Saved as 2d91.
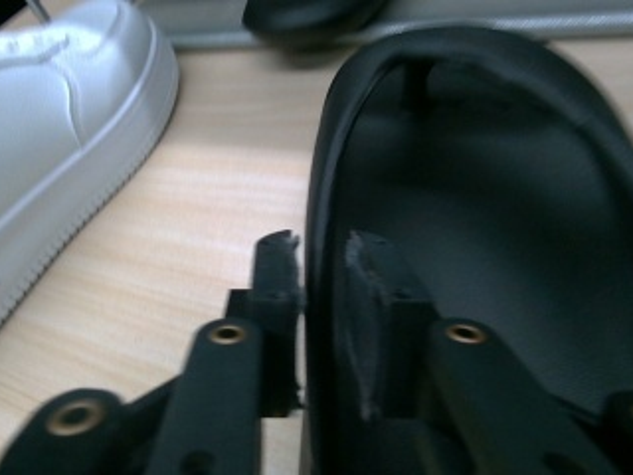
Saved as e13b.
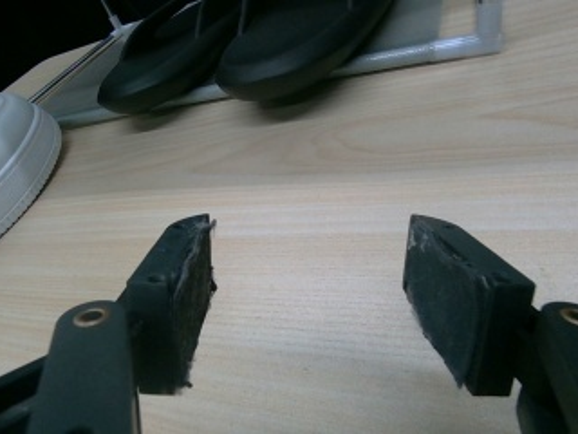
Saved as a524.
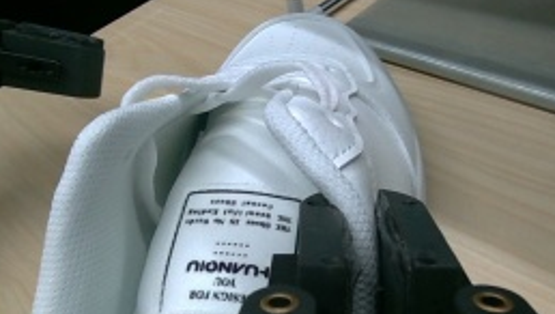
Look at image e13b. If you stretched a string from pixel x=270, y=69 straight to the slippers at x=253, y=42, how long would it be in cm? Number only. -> 4.3
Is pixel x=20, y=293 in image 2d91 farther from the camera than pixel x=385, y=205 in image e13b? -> Yes
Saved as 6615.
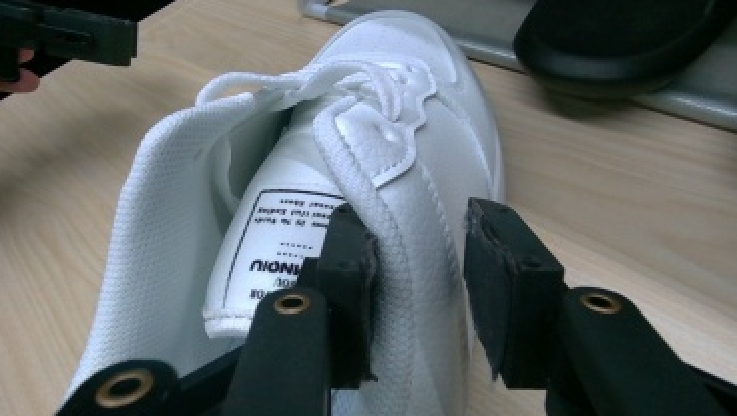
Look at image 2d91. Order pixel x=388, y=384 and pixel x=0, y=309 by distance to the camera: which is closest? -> pixel x=388, y=384
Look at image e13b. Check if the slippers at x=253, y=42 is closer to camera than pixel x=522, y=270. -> No
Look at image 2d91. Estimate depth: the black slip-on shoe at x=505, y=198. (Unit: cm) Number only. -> 16.7
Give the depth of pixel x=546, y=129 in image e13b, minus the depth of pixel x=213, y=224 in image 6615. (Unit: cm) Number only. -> 4.7
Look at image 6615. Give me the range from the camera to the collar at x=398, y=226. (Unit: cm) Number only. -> 9.2
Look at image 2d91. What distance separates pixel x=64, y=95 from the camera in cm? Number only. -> 20.4
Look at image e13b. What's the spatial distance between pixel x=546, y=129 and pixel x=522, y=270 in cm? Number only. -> 7.3
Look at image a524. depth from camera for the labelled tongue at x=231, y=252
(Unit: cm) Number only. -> 10.0
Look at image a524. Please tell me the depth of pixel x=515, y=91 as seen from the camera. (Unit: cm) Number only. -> 24.6
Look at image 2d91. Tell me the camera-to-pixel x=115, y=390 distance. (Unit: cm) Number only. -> 15.9
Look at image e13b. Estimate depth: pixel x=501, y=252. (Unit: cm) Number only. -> 13.5
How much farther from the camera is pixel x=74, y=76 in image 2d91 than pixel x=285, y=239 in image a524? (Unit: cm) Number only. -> 10.4
